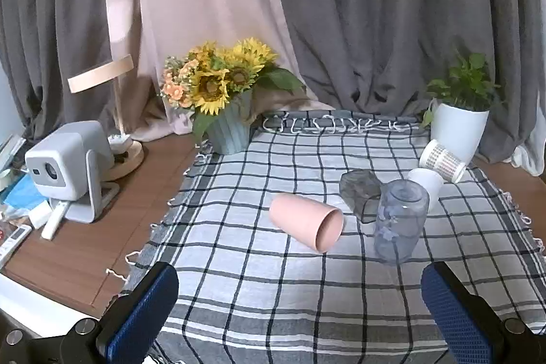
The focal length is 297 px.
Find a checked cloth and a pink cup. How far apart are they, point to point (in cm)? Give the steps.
Checked cloth: at (255, 285), depth ~ 40.5 cm
Pink cup: at (306, 220), depth ~ 43.2 cm
Offset in the image plane ~ 11.9 cm
Depth offset = 43.2 - 40.5 = 2.7 cm
Total distance = sqrt(offset in the image plane**2 + depth offset**2) = sqrt(11.9**2 + 2.7**2) = 12.2 cm
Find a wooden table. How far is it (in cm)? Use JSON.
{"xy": [77, 262], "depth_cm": 42.9}
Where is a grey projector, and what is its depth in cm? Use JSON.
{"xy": [69, 166], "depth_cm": 43.7}
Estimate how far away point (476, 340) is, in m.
0.063
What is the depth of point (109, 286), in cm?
39.3
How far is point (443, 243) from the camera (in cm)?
45.3
